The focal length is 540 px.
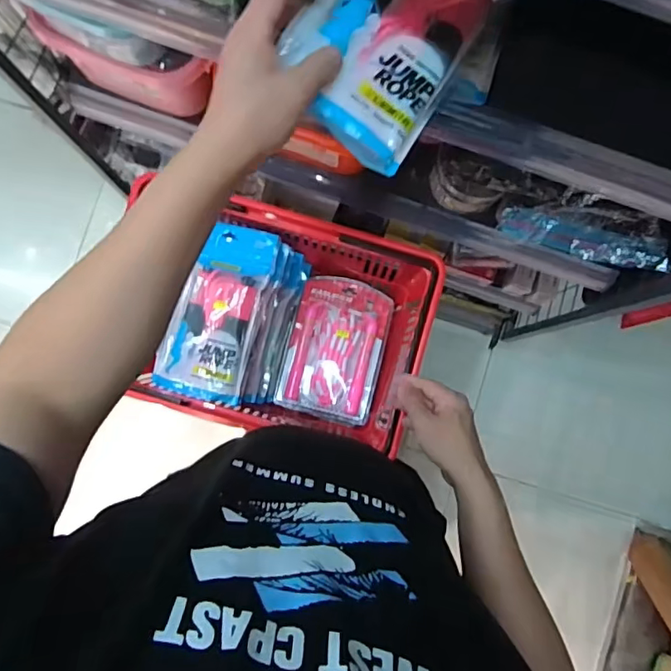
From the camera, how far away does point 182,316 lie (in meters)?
0.81

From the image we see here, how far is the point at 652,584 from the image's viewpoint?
1343 millimetres

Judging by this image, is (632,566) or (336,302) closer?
(336,302)

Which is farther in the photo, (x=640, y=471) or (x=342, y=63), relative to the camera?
(x=640, y=471)

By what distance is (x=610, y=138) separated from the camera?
0.81m

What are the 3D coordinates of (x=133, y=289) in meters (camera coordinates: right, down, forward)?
(-0.148, -0.034, 0.394)

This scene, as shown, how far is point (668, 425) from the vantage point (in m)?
1.47

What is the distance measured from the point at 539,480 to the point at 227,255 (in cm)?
112.2

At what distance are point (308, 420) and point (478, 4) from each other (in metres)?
0.64

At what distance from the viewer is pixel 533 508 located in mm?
1477

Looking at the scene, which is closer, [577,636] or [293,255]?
[293,255]

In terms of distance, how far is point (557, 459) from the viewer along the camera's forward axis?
1.47m

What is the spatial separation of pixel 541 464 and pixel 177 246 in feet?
4.39

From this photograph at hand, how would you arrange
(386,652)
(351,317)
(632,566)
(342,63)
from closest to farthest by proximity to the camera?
1. (386,652)
2. (342,63)
3. (351,317)
4. (632,566)

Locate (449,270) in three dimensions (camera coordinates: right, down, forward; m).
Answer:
(0.232, -0.131, 1.096)

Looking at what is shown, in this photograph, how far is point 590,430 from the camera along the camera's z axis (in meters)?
1.47

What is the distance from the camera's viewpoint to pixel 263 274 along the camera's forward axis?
794mm

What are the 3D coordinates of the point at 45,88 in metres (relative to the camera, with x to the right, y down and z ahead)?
(-0.462, -0.393, 0.866)

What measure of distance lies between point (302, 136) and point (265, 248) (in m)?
0.16

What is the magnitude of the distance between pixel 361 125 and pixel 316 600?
14.13 inches

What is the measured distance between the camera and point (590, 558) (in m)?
1.45

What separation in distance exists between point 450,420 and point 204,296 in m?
0.42

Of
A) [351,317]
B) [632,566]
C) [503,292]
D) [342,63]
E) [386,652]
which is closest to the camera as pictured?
[386,652]
